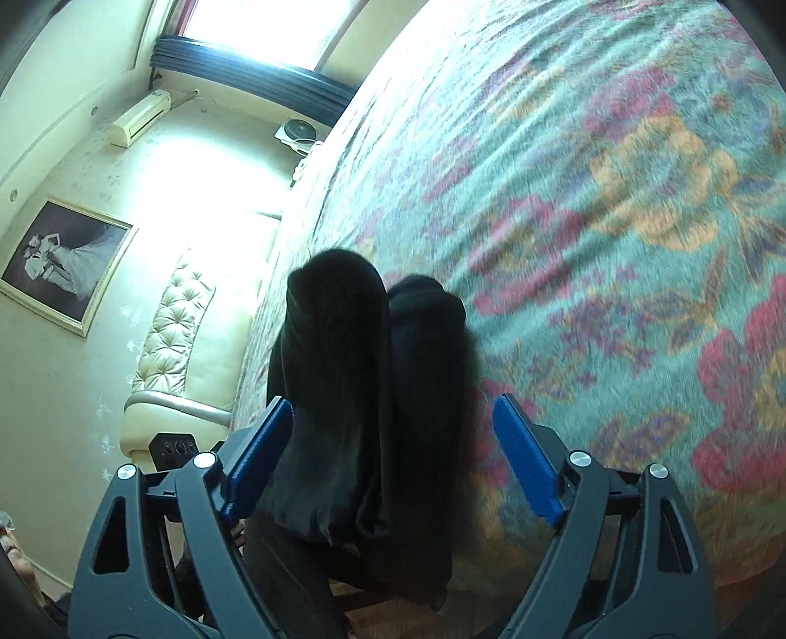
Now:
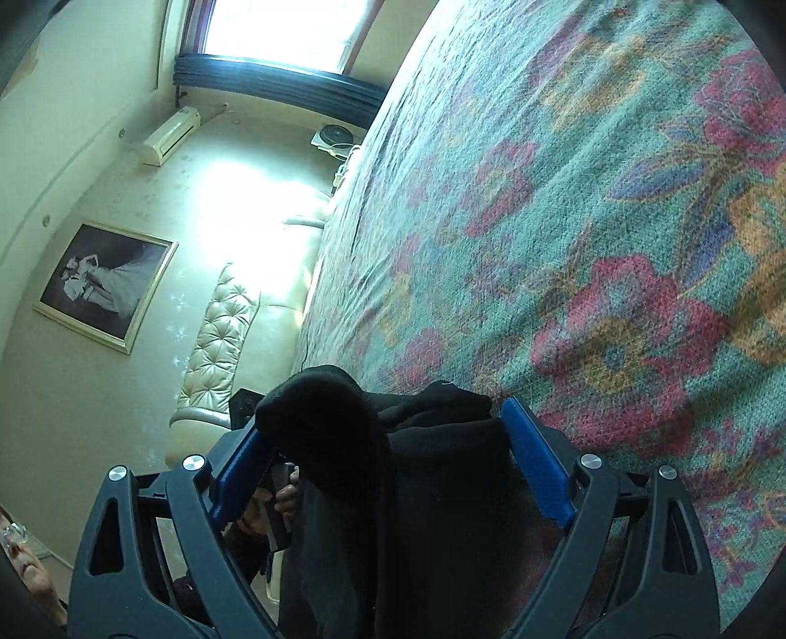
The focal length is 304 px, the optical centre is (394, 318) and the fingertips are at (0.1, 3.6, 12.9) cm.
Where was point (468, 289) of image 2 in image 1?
[423, 237]
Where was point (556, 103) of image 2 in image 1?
[496, 111]
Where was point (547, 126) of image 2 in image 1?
[488, 126]
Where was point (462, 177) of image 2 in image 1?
[422, 163]
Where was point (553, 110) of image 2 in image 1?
[493, 116]
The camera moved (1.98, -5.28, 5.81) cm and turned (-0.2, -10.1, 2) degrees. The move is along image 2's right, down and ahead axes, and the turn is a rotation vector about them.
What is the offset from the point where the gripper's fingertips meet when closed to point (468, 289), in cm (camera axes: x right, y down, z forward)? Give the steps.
Match in image 1: (423, 237)
Lens distortion: small
Without the rotation = (423, 237) rotated by (0.2, 10.1, -2) degrees = (476, 231)
Parallax in y = 231 - 289 = -58 px
Pixels from centre = 231 - 318 = -87 px
Depth = (focal length * move down - pixels from centre * move ahead) / parallax = (304 * (-5.28) - (-87) * 5.81) / (-58) = (-1605.12 - (-505.47)) / (-58) = -1099.65 / (-58) = 19.0 cm
Right of the camera = (x - centre x) * depth / focal length = (468 - 394) * 19.0 / 304 = 4.6 cm
Down from the camera = (y - centre y) * depth / focal length = (289 - 318) * 19.0 / 304 = -1.8 cm
Offset = (right, down, depth) - fingertips = (4.6, -1.8, 19.0) - (0.1, 3.6, 12.9) = (4.5, -5.4, 6.1) cm
If I closed now, would that point be between the fingertips? no
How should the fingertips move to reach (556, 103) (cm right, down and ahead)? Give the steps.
Match in image 1: (496, 111)
Lens distortion: too large to triangulate
Depth by eye ≈ 12.0 cm
Right of the camera ≈ 9.1 cm
Down from the camera ≈ -12.0 cm
Offset = (right, down, depth) - fingertips = (9.1, -12.0, 12.0) - (0.1, 3.6, 12.9) = (9.0, -15.6, -0.9) cm
If I closed now, would that point be between the fingertips? no
